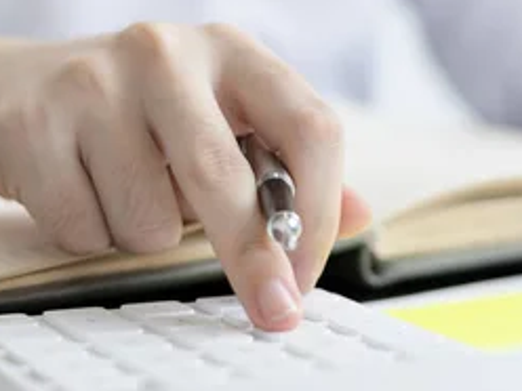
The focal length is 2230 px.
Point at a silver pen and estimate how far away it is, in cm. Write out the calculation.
Location: (274, 192)
Edges: (253, 137), (293, 249)
Span in the image = √((293 - 253)² + (249 - 137)²) = 119 px
True span ≈ 3.5 cm
Distance = focal length · true span / span in the image = 2230 · 3.5 / 119 = 65.6 cm
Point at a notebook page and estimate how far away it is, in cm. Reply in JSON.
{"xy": [459, 158], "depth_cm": 89.8}
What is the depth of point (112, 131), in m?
0.675
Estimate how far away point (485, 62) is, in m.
1.328
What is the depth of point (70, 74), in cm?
68.3
